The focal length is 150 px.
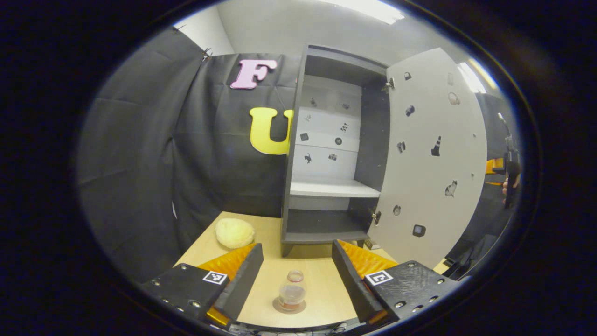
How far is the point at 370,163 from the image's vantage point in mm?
635

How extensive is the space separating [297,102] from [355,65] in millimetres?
366

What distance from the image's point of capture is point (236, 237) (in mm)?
500

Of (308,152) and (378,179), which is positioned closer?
(378,179)

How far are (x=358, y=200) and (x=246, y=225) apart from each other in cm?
53.9

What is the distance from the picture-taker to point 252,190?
0.852 meters

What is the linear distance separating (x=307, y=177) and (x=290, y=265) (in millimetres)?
482

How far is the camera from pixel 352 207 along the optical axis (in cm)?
73.3

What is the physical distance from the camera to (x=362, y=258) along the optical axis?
97 millimetres

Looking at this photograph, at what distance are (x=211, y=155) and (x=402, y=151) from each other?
0.961 metres

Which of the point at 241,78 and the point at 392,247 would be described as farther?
the point at 241,78

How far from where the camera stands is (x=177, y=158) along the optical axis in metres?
0.732

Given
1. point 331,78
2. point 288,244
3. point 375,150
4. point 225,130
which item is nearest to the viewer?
point 288,244

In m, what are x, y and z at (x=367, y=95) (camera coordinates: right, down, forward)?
(0.383, -0.466, 0.649)

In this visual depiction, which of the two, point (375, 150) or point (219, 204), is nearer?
point (375, 150)

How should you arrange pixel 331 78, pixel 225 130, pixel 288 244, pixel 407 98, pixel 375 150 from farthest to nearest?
pixel 225 130
pixel 331 78
pixel 375 150
pixel 288 244
pixel 407 98

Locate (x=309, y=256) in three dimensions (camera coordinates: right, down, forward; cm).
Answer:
(5.4, 42.3, 54.9)

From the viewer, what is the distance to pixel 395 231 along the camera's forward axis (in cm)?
37.0

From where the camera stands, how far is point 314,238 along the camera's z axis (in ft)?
1.661

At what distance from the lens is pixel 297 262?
1.635 feet

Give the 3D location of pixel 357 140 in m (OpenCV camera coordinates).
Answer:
(0.331, -0.193, 0.766)

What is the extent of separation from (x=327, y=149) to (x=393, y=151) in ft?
1.208

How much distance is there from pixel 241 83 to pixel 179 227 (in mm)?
1228
